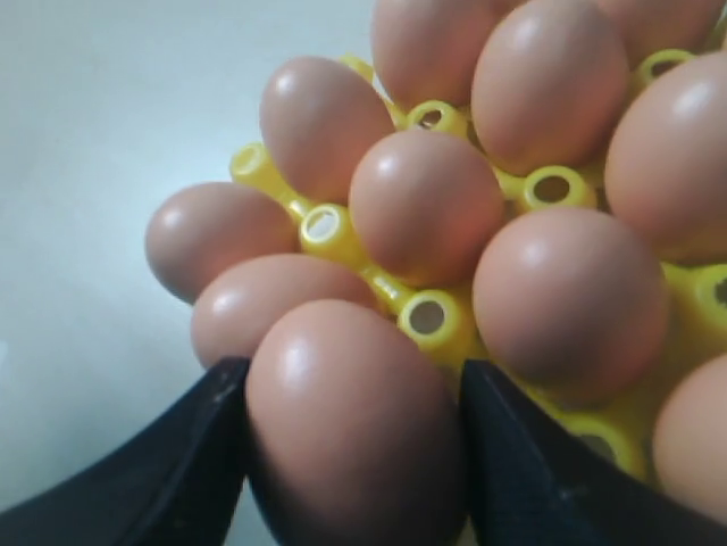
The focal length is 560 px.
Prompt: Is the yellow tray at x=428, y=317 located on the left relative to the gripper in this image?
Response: nope

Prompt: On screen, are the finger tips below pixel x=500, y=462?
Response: nope

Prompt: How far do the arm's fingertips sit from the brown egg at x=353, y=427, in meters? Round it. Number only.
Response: 0.03

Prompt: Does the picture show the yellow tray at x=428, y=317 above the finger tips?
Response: yep

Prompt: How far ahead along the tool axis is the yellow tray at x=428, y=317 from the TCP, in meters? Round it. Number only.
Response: 0.03

